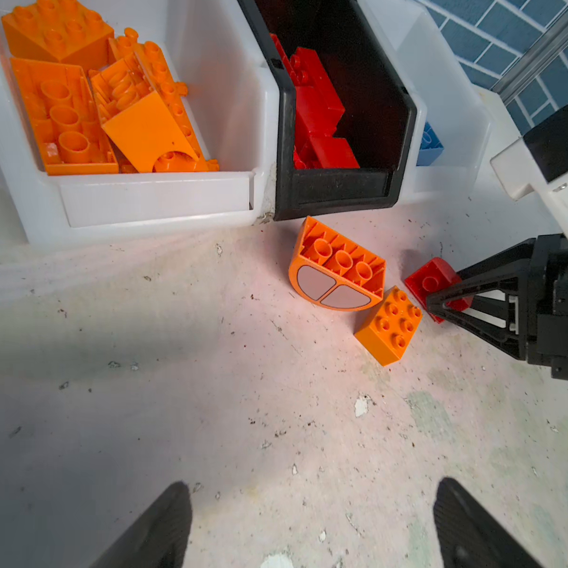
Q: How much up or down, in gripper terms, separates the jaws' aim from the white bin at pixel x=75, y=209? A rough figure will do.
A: Jog 60 millimetres up.
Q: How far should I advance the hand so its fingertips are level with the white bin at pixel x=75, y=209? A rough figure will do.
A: Something like 79 millimetres.
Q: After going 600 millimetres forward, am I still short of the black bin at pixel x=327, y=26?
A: No
